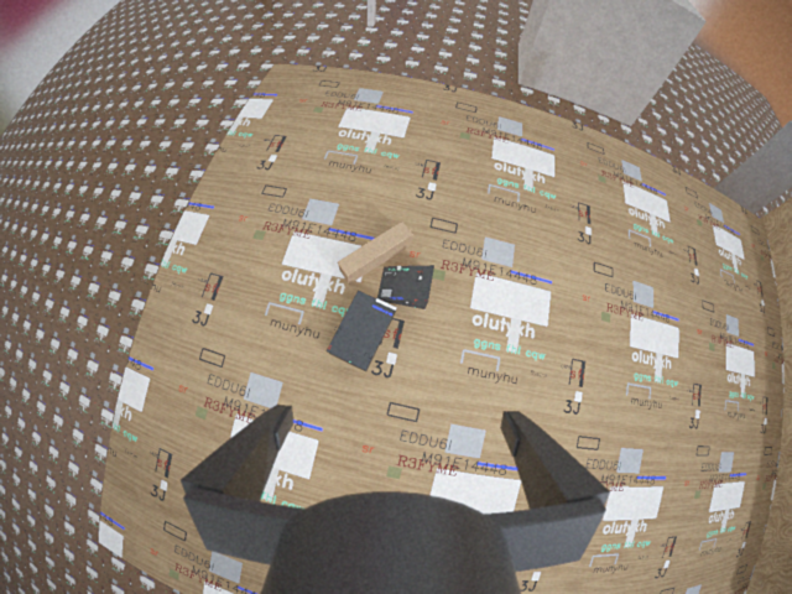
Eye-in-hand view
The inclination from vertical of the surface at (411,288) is 60°.
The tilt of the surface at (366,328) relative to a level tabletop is 0°.
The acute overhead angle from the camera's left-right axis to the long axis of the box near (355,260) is 36°.
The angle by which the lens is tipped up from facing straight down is 18°.
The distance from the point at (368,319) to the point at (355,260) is 8.0 cm.
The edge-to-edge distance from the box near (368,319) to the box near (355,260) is 2.1 cm.
